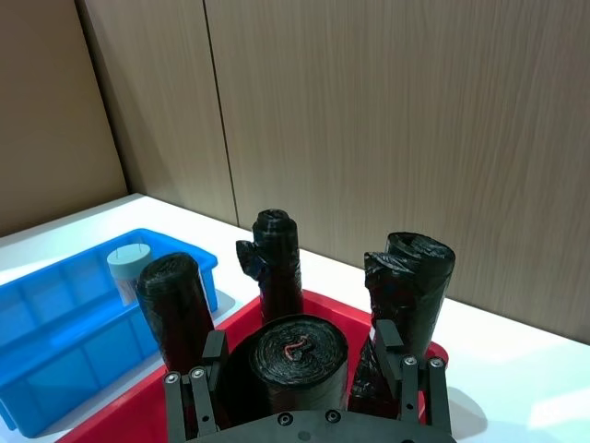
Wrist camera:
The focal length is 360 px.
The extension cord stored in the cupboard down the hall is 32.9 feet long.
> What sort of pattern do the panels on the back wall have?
They have a fine, streaky wood-grain pattern.
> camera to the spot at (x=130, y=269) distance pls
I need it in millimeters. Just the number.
420
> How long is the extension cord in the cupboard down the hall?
The extension cord is 32.9 feet long.
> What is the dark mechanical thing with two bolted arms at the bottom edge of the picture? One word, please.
Gripper
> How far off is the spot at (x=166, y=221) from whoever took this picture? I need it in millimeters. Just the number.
743
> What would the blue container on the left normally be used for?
Holding or storing things
